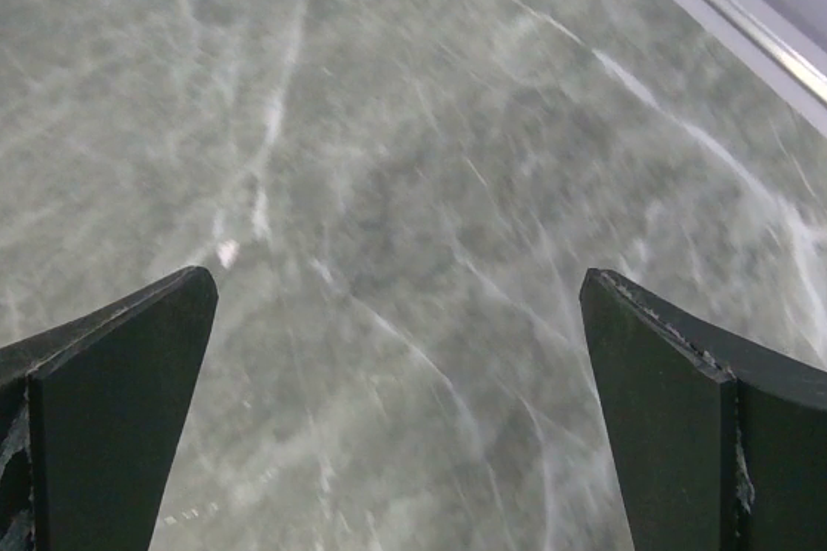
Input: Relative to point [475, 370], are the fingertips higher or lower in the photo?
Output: higher
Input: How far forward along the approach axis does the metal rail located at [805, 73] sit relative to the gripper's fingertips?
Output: 108 mm
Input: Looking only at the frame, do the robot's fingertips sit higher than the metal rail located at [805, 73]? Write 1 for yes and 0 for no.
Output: 0
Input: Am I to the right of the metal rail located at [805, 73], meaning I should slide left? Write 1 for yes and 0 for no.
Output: 0
